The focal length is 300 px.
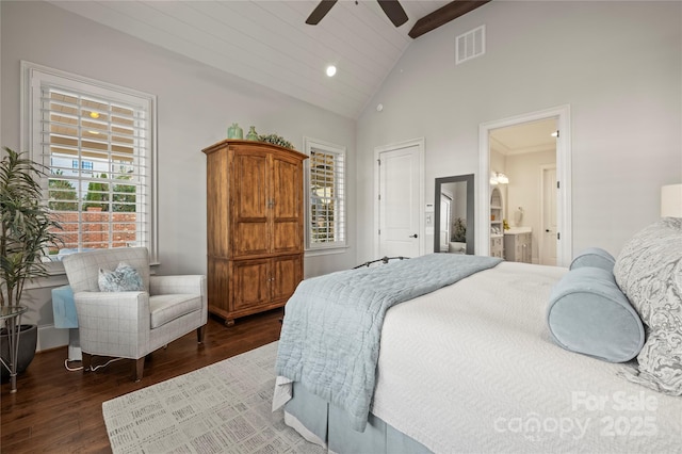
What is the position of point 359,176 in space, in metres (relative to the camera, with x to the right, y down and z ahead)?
(0.34, -0.94, 5.54)

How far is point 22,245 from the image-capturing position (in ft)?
7.66

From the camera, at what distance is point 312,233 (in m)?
4.92

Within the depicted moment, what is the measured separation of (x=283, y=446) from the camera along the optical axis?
4.97 ft

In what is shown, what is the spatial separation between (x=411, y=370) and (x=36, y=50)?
3872 mm

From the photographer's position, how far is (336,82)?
4.68 m

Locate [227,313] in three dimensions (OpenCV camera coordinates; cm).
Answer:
(-124, 95, 328)

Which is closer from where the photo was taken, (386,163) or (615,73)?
(615,73)

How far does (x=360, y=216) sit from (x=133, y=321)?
156 inches

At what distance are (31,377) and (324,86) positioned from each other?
180 inches

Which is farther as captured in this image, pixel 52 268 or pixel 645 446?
pixel 52 268

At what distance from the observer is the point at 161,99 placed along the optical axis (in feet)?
10.8

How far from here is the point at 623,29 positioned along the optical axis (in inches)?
121

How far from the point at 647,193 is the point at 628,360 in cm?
315

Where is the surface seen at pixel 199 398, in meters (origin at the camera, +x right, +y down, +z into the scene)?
(-0.91, 1.10, 1.92)

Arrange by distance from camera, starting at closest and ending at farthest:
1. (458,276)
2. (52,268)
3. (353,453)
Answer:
(353,453), (458,276), (52,268)

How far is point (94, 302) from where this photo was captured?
217 centimetres

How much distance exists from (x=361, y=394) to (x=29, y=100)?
3.55 meters

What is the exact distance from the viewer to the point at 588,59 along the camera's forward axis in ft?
10.7

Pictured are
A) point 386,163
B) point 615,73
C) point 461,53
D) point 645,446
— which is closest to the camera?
point 645,446

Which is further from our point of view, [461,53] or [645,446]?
[461,53]

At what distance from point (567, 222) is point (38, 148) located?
5288mm

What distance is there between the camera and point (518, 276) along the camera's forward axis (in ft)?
6.55
